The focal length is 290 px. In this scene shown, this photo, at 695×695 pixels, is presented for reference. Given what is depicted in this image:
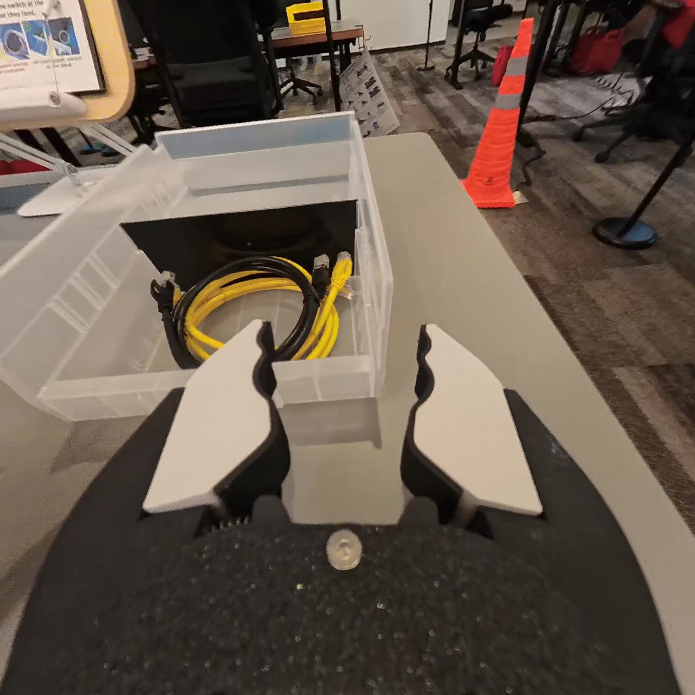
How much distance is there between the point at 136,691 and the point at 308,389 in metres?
0.136

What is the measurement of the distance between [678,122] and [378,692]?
324.6 centimetres

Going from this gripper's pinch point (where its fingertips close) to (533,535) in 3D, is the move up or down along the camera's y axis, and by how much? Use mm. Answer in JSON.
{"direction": "down", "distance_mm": 46}

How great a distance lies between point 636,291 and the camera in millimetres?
1168

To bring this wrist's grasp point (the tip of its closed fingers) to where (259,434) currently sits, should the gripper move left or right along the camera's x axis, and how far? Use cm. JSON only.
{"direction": "left", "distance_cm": 2.2}

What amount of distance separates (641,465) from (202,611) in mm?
229

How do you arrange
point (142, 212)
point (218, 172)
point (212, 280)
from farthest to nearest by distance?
point (218, 172)
point (142, 212)
point (212, 280)

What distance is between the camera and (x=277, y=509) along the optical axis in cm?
5.8

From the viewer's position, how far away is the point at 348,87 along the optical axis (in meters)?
1.885

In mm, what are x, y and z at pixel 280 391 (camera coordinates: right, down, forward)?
(-39, 25, 169)

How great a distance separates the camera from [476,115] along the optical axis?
2.640 metres

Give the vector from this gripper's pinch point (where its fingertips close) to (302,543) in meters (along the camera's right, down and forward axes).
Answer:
(-0.008, 0.044, -0.093)

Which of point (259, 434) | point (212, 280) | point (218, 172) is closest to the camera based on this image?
point (259, 434)

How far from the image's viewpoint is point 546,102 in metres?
2.699

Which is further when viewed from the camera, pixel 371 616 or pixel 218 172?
pixel 218 172

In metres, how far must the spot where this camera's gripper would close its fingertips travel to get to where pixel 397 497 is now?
0.104

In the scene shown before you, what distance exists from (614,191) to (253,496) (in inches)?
93.73

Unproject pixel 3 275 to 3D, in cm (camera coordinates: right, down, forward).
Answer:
(-18.9, -4.0, 16.0)

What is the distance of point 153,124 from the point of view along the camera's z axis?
2.459 m

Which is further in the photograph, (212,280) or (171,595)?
(212,280)

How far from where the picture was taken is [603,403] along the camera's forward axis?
0.191 m

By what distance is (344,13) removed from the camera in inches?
171.74

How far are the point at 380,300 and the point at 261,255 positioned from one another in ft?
0.567

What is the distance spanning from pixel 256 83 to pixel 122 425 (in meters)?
1.826

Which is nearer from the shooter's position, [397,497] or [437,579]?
[437,579]

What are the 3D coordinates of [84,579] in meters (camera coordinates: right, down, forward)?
(-0.044, 0.038, 0.048)

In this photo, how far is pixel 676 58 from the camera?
1.453 meters
